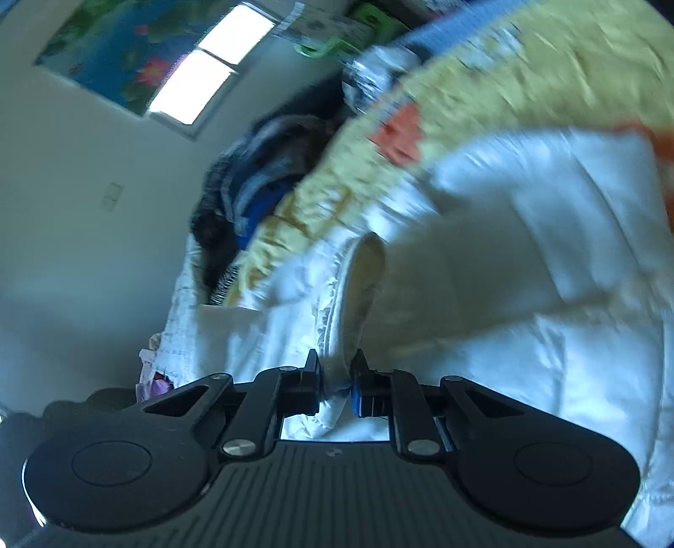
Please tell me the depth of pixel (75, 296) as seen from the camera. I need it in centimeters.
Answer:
Roughly 158.1 cm
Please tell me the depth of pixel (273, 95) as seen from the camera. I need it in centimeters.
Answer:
Roughly 181.0 cm
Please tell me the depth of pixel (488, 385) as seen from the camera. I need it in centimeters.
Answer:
Roughly 15.0 cm
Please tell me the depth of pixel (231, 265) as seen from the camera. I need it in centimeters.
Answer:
Roughly 84.6 cm
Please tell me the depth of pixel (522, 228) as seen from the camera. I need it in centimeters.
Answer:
Roughly 16.9 cm
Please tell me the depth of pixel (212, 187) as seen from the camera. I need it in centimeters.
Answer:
Roughly 85.3 cm
